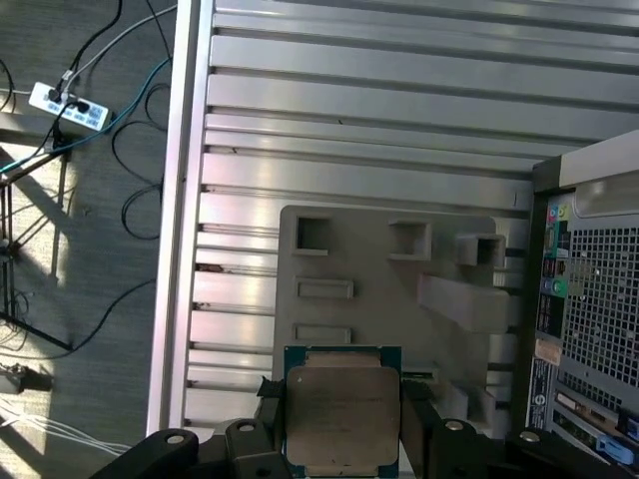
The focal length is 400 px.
> Which has more distance from the camera: point column 118, row 441 or point column 443, row 109?
point column 118, row 441
> I'm wondering how far point column 21, row 332 is from point column 118, row 441. (in cm)
about 45.2 cm
> Which would the camera see as farther away: point column 161, row 406 or point column 91, row 305?
point column 91, row 305
> Checking: how far is point column 161, row 406 from point column 443, row 109? (in cm)
about 41.4 cm
> Guess how far point column 528, row 327 is from the lens. (in cm)
about 38.9 cm
> does the camera sit more than 20 cm from point column 203, row 97
Return a boolean.
true
> Depth of point column 21, row 332 from the viewer? (in cm)
about 120.9 cm
